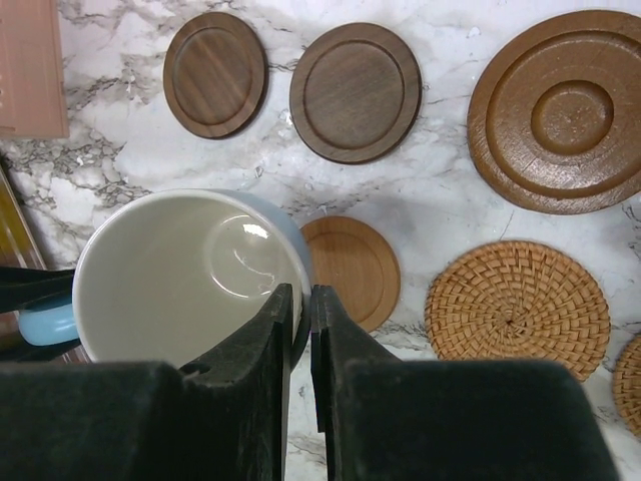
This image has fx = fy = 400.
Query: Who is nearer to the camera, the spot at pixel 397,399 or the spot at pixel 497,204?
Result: the spot at pixel 397,399
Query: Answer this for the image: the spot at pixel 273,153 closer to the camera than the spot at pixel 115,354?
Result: no
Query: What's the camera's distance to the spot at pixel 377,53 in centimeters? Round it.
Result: around 25 cm
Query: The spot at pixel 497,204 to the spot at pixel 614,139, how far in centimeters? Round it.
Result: around 7 cm
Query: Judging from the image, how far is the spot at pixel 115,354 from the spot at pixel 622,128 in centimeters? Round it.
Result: around 27 cm
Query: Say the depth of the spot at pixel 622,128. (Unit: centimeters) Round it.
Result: around 21 cm
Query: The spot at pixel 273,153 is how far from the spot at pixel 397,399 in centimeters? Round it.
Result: around 27 cm
